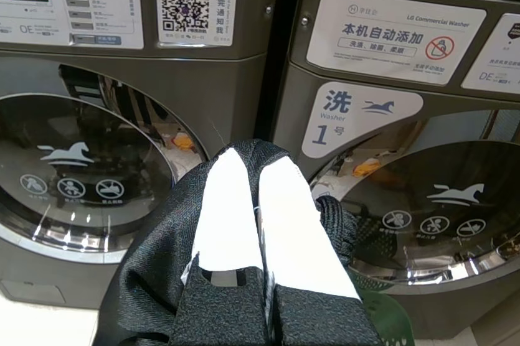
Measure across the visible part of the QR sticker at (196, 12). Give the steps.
Actual size ≈ 9.8 cm
Edges: (157, 10), (234, 15)
Apparent size = √((234 − 157)² + (15 − 10)²) = 77 px
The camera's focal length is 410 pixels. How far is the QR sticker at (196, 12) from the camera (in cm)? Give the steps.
Depth = focal length × actual size / apparent size = 410 × 9.8 / 77 = 52.2 cm
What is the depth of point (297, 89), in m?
0.597
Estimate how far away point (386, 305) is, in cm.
95.3
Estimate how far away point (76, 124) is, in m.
0.681
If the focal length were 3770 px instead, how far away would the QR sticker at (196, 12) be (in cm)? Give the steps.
Depth = focal length × actual size / apparent size = 3770 × 9.8 / 77 = 479.8 cm
